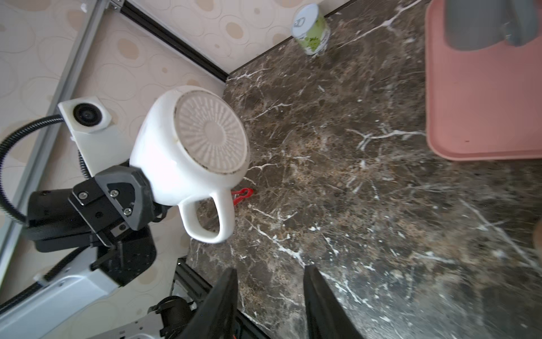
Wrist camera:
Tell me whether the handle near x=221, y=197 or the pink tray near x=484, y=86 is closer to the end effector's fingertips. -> The handle
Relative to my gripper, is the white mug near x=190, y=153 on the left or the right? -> Left
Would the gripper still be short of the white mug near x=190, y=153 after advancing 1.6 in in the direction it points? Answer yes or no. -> Yes
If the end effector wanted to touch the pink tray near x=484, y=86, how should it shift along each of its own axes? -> Right: 11.3 in, then up: 2.5 in, then forward: 8.1 in
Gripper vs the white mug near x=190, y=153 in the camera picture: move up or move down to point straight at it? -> Up
